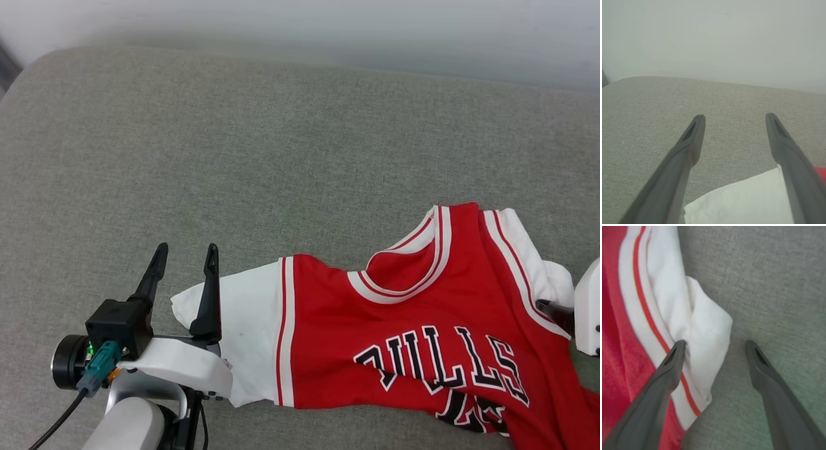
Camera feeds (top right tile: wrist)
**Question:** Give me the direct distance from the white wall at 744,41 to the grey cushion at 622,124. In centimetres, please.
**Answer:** Roughly 43.8 centimetres.

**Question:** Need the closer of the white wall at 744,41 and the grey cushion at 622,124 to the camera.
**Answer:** The grey cushion.

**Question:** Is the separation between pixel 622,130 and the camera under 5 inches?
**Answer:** Nope.

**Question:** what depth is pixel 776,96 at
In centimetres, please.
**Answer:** Roughly 35.6 centimetres.

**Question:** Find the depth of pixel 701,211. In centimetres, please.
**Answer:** Roughly 17.2 centimetres.

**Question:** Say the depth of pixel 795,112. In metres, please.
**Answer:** Roughly 0.298 metres.

